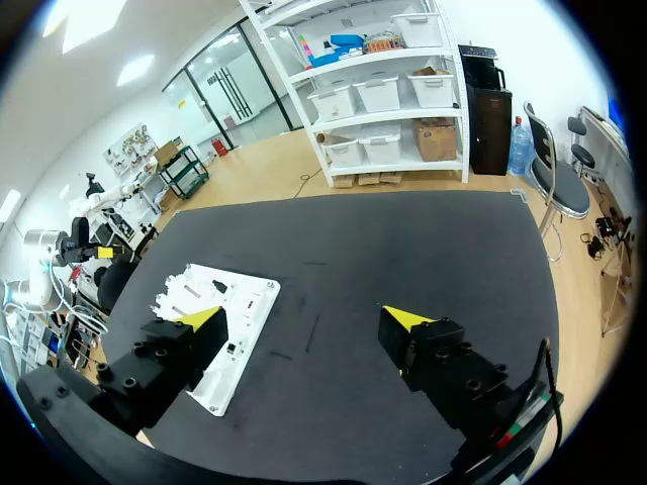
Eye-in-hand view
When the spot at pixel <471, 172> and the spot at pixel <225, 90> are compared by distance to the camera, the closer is the spot at pixel <471, 172>.
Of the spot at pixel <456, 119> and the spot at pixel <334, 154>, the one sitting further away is the spot at pixel <334, 154>.
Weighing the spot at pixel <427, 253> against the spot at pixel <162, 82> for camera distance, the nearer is the spot at pixel <427, 253>.
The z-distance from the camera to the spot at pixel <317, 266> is three hundred fifty-eight millimetres.
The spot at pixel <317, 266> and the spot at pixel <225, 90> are three thousand six hundred forty-two millimetres apart.
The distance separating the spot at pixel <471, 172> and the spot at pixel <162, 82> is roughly four thousand nine hundred ten millimetres.
